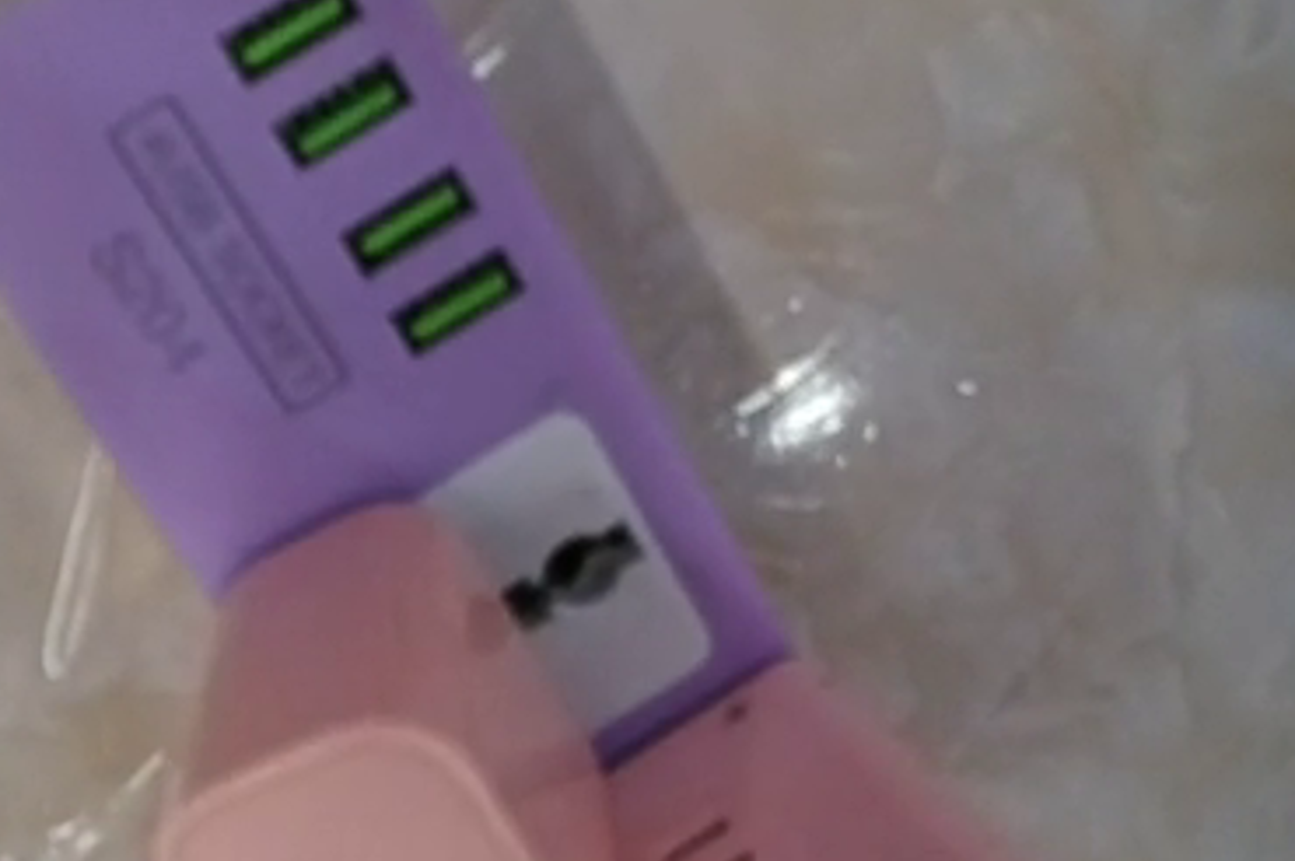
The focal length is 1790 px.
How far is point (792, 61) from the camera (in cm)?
20.5
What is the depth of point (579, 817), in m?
0.158
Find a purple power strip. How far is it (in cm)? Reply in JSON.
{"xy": [117, 176], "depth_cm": 16.2}
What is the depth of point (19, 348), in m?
0.194
